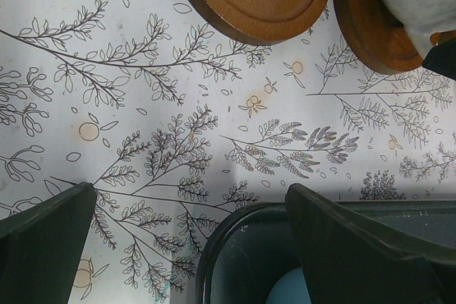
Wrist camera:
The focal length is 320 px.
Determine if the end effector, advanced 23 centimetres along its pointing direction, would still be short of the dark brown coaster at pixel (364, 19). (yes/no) no
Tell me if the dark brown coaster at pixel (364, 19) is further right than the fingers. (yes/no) yes
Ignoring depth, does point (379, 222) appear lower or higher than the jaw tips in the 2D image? lower
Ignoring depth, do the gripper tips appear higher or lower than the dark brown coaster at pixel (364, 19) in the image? lower
